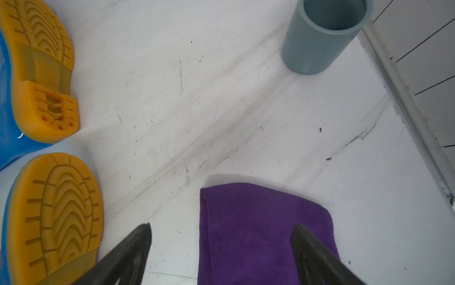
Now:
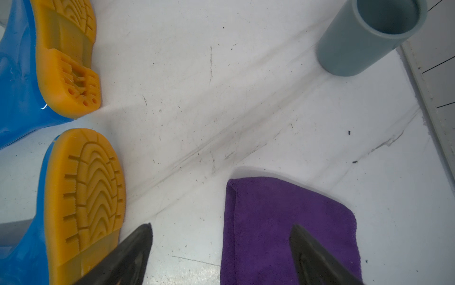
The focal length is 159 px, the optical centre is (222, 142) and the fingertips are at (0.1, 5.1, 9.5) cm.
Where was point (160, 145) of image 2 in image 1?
[135, 160]
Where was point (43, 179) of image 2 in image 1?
[8, 205]
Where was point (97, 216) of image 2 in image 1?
[66, 238]
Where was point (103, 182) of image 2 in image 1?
[74, 203]
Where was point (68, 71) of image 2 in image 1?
[42, 100]
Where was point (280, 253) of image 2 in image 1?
[257, 261]
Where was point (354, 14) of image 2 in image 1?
[302, 17]
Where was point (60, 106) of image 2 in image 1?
[35, 134]
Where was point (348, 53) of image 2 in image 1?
[307, 53]
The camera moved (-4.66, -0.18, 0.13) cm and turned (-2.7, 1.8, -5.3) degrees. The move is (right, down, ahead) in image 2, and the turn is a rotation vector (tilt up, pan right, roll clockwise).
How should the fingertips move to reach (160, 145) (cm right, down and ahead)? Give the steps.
Same point in image 1: (135, 160)
Lens distortion: small
Corrected for the turn = (135, 160) rotated by (2.7, -1.8, 5.3) degrees = (128, 144)
Shift in x = 128 - 160 = -32 px
Pixels from centre = 128 - 222 = -94 px
Depth = (focal length · move right - pixels from centre · move ahead) / shift = (159 · (-4.66) - (-94) · 0.13) / (-32) = (-740.94 - (-12.22)) / (-32) = -728.72 / (-32) = 22.8 cm
Right of the camera = (x - centre x) · depth / focal length = (160 - 222) · 22.8 / 159 = -8.9 cm
Down from the camera = (y - centre y) · depth / focal length = (145 - 142) · 22.8 / 159 = 0.4 cm
From the fingertips = (right, down, depth) - fingertips = (-8.9, 0.4, 22.8) - (0.1, 5.1, 9.5) = (-9.0, -4.7, 13.3) cm
Between the fingers? no
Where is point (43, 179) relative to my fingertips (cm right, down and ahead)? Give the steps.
Same point in image 1: (8, 205)
Lens distortion: small
Corrected for the turn = (8, 205) rotated by (2.7, -1.8, 5.3) degrees = (-8, 178)
Shift in x = -8 - 43 = -51 px
Pixels from centre = -8 - 222 = -230 px
Depth = (focal length · move right - pixels from centre · move ahead) / shift = (159 · (-4.66) - (-230) · 0.13) / (-51) = (-740.94 - (-29.9)) / (-51) = -711.04 / (-51) = 13.9 cm
Right of the camera ≈ -15.7 cm
Down from the camera ≈ 3.0 cm
From the fingertips = (right, down, depth) - fingertips = (-15.7, 3.0, 13.9) - (0.1, 5.1, 9.5) = (-15.8, -2.1, 4.4) cm
Between the fingers? no
